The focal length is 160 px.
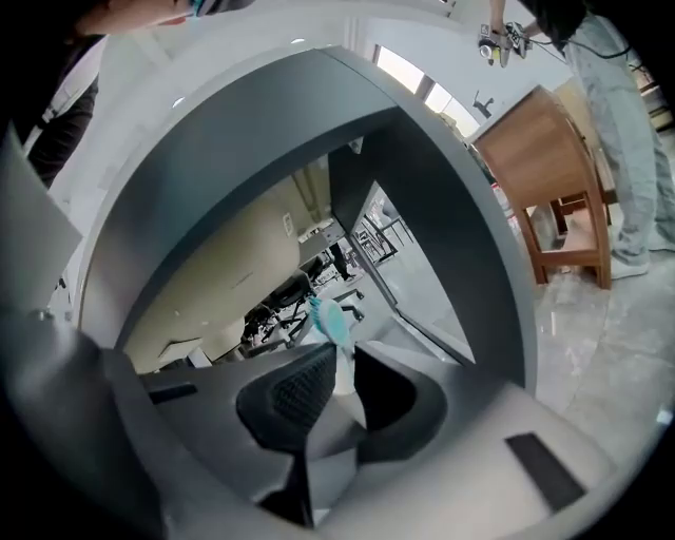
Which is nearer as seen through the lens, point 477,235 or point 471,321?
point 477,235

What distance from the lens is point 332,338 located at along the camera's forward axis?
9.4 centimetres

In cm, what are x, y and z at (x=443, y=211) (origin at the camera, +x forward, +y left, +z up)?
(7.4, -5.4, 2.9)

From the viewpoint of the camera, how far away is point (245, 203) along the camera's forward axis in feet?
0.214

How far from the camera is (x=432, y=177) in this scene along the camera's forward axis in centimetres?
6.7

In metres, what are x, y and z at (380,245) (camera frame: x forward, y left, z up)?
(2.472, -0.590, 0.313)

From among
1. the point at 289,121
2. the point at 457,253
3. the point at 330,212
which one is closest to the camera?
the point at 289,121

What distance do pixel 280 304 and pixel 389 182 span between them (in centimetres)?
84.7

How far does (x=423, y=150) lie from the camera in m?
0.060

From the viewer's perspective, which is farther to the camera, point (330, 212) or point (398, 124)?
point (330, 212)

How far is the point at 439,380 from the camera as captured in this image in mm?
53

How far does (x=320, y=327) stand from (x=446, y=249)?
93mm

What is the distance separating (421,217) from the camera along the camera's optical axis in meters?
0.095

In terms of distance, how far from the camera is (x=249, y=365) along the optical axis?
0.060m

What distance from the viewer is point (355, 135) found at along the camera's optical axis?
0.217 ft

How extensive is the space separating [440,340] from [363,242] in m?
2.472

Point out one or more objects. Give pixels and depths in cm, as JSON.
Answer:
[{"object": "toothbrush", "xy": [328, 321], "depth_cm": 9.4}]
